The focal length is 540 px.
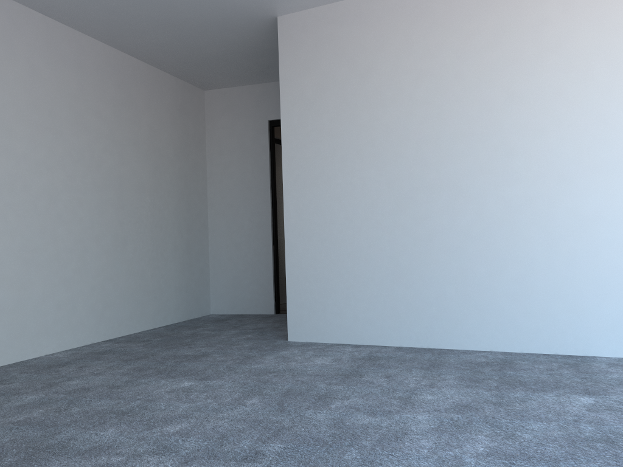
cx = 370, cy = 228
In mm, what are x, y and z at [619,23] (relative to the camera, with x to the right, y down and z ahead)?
(1467, -1204, 3146)

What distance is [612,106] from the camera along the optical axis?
3158 millimetres

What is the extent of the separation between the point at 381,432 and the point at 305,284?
2080mm

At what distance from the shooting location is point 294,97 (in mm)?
4071

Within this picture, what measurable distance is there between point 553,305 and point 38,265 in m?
3.55

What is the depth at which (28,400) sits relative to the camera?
8.73 feet

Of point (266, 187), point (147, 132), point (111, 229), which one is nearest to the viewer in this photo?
point (111, 229)

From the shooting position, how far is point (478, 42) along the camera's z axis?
11.5ft

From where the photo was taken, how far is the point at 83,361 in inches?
141

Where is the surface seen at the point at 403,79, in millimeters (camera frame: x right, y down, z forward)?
(228, -1031, 3706)

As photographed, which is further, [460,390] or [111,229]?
[111,229]

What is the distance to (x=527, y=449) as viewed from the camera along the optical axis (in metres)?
1.82

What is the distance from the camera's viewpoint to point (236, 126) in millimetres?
5883

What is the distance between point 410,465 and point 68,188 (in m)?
3.59

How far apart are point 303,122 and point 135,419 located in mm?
2434

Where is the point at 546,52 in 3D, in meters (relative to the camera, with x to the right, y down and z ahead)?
(1.09, -1.09, 3.31)

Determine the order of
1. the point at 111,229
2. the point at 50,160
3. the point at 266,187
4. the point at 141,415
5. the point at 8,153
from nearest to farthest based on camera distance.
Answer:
the point at 141,415 → the point at 8,153 → the point at 50,160 → the point at 111,229 → the point at 266,187

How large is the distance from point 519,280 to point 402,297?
80cm

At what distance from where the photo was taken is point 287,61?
4103 millimetres

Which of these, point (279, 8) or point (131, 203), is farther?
point (131, 203)

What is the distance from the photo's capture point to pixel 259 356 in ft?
11.6

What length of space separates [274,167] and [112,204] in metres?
1.77

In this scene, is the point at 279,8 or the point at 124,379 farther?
the point at 279,8
